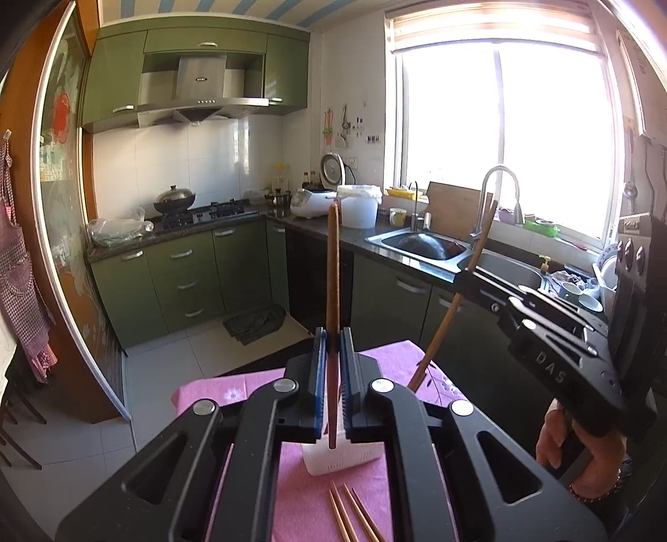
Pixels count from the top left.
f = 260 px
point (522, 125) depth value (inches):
34.1
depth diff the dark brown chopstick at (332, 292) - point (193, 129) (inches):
-58.7
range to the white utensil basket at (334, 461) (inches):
11.6
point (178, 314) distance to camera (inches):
60.5
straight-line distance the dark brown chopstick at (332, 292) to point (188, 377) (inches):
63.2
